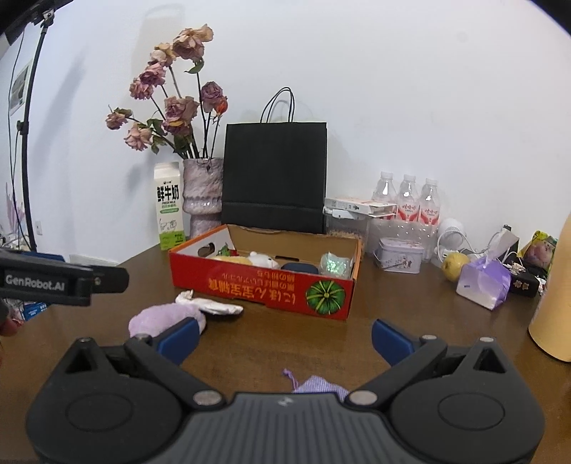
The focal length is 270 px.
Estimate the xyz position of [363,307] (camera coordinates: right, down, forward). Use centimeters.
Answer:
(12.9, 8.3, 43.1)

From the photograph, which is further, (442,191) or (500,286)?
(442,191)

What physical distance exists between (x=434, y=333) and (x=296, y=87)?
2.187 feet

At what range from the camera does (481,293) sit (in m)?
0.423

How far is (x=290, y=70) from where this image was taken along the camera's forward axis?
0.598 m

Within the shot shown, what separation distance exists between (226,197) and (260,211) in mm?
96

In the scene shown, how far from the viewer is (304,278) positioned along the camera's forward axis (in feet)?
1.258

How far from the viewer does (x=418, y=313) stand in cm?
41.0

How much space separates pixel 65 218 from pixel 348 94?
1327 millimetres

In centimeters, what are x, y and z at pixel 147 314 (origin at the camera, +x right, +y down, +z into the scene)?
(-17.1, 7.0, 29.1)

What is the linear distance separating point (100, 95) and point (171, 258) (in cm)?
89.9

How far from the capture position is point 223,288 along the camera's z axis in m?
0.435

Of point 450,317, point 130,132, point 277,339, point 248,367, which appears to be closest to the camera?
point 248,367

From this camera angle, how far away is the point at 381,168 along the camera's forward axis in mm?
641

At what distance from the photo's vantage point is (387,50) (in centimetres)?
51.9

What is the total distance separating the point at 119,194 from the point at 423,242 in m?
1.038

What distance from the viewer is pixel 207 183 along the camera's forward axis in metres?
0.632

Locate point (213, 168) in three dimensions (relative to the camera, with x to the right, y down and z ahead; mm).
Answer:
(-184, -224, 623)

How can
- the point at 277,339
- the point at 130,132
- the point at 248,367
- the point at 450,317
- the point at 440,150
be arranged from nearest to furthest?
the point at 248,367
the point at 277,339
the point at 450,317
the point at 130,132
the point at 440,150

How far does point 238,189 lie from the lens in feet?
2.062

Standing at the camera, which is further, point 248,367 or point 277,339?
point 277,339

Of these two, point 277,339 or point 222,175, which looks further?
point 222,175

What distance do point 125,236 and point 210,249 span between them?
1.864 ft
